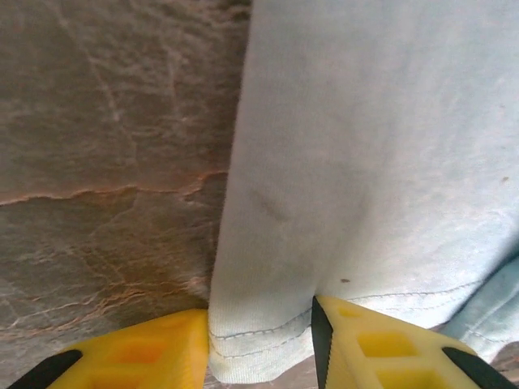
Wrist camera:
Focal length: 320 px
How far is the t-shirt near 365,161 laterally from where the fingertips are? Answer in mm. Right: 23 mm.
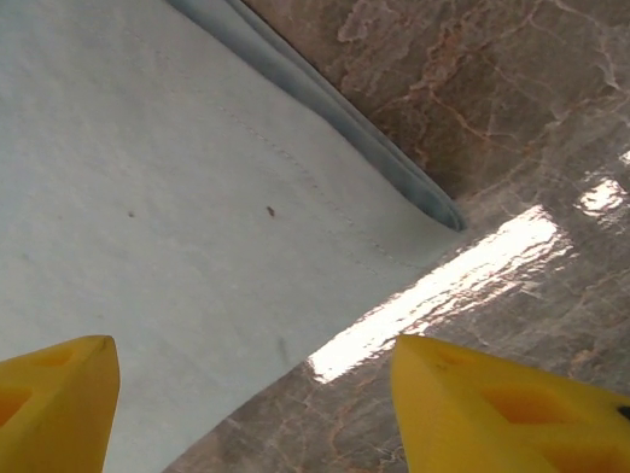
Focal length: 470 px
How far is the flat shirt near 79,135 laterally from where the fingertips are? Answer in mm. Left: 54 mm.
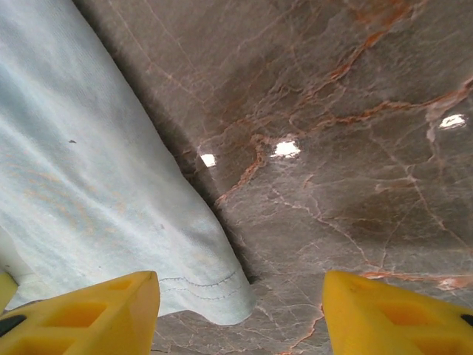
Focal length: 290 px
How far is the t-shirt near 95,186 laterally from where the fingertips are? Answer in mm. Left: 58 mm.
